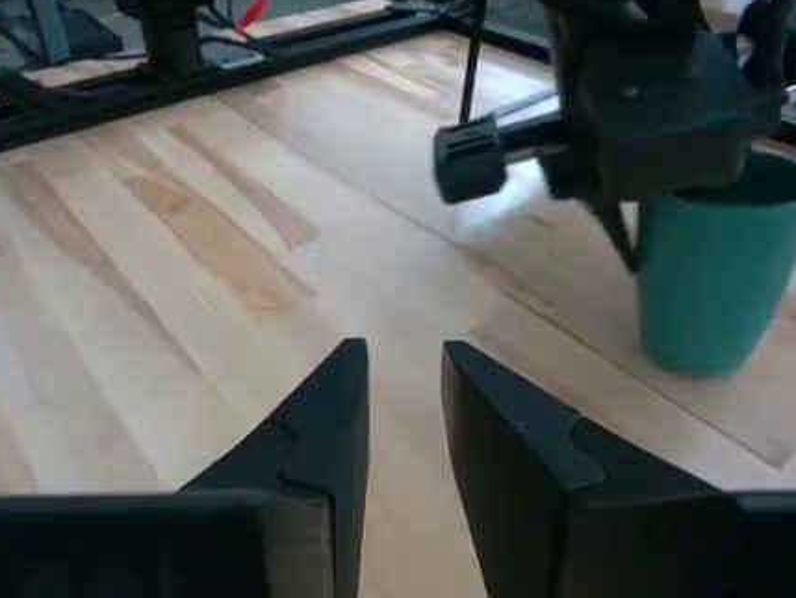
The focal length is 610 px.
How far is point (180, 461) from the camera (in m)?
0.278
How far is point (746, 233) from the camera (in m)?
0.258
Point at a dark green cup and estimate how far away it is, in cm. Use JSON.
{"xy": [720, 283], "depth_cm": 27.5}
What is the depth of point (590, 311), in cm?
36.5
